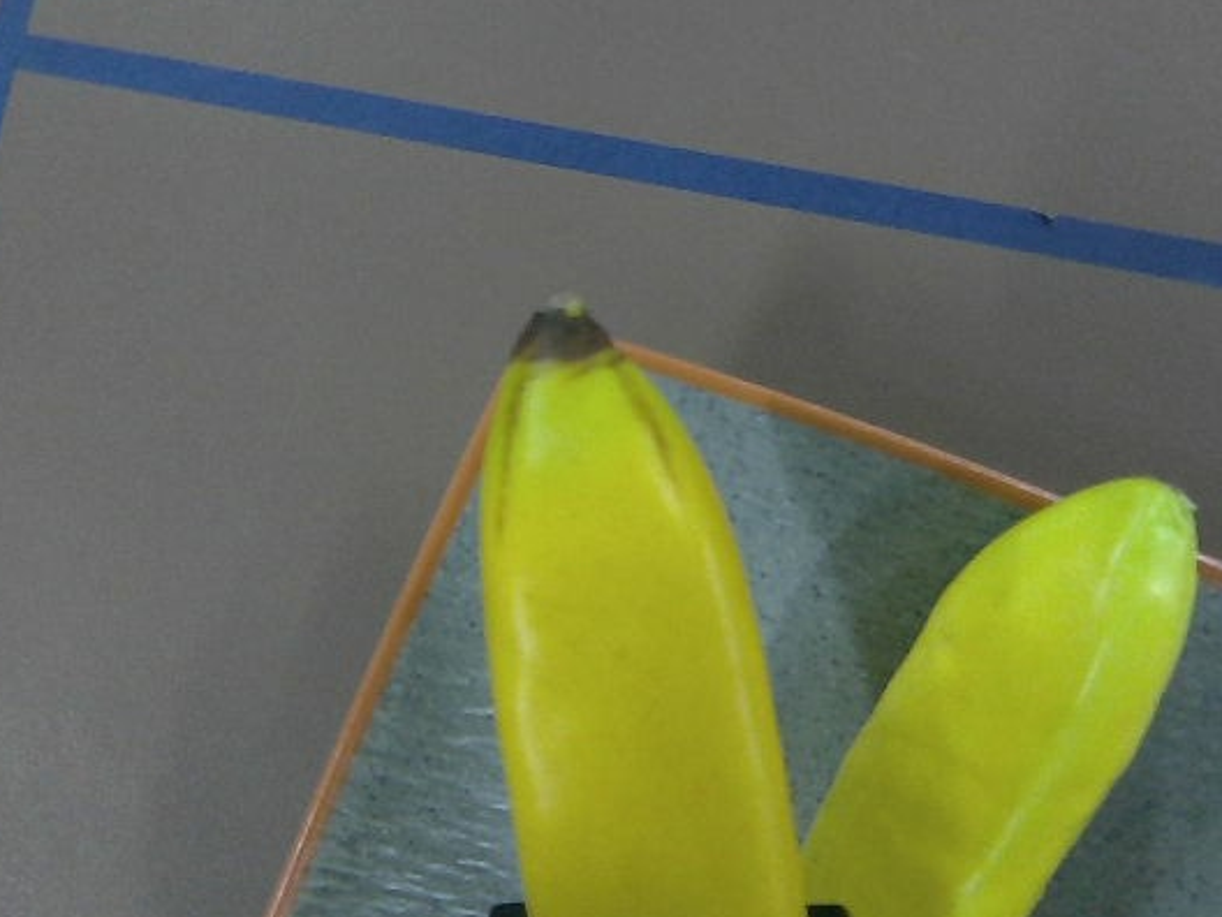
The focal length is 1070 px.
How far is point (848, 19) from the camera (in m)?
0.262
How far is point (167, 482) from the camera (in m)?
0.276
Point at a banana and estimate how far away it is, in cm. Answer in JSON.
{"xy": [637, 735], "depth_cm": 13.1}
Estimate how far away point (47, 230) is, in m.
0.285
